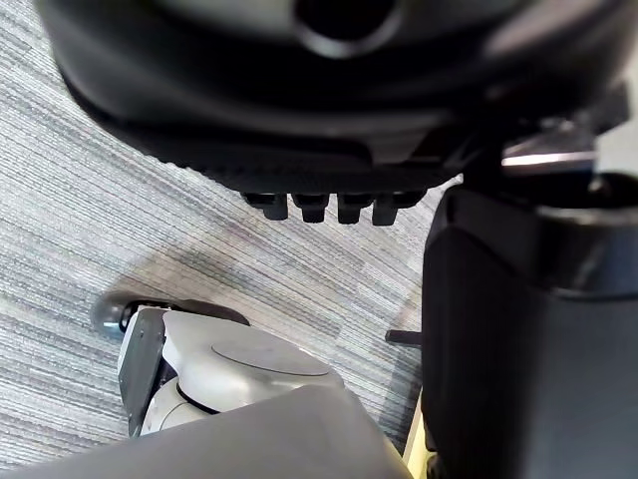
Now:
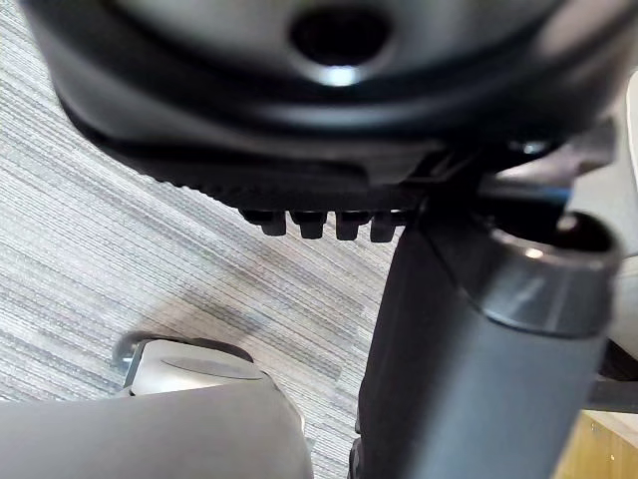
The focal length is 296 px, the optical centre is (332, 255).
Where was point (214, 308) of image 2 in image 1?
[203, 265]
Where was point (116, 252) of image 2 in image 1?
[80, 199]
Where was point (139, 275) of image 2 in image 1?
[111, 227]
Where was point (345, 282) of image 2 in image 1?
[345, 237]
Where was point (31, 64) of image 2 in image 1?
out of view
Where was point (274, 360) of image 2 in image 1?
[272, 320]
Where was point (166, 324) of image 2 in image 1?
[150, 284]
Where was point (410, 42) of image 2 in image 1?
moved
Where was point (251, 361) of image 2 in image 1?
[248, 324]
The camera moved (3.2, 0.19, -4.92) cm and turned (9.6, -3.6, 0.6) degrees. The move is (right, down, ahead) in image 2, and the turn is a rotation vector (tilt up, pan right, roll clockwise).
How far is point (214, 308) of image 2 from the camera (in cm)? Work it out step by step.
Same point in image 1: (203, 265)
Lens distortion: small
With the camera's turn undone = (203, 265) rotated by (-9.6, 3.6, -0.6) degrees = (223, 316)
Parallax in x = 223 - 214 = 9 px, too small to triangulate
Estimated depth: about 46.6 cm
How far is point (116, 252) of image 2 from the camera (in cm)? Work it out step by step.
Same point in image 1: (80, 199)
Lens distortion: small
With the camera's turn undone = (80, 199) rotated by (-9.6, 3.6, -0.6) degrees = (114, 253)
Parallax in x = 114 - 116 = -2 px, too small to triangulate
Estimated depth: about 42.9 cm
